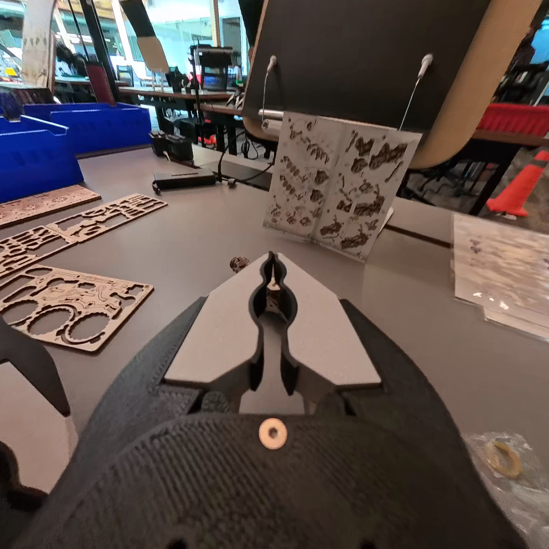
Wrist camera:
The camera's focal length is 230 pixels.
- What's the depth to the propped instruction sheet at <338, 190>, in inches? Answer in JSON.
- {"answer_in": 12.8}
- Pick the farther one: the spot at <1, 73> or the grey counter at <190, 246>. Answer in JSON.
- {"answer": "spot at <1, 73>"}
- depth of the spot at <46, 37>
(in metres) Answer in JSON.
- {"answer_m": 0.813}
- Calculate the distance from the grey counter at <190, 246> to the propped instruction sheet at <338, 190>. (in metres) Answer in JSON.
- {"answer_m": 0.231}
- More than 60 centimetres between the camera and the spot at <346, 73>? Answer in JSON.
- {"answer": false}
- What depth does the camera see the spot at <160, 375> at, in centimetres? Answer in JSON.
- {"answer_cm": 6.5}
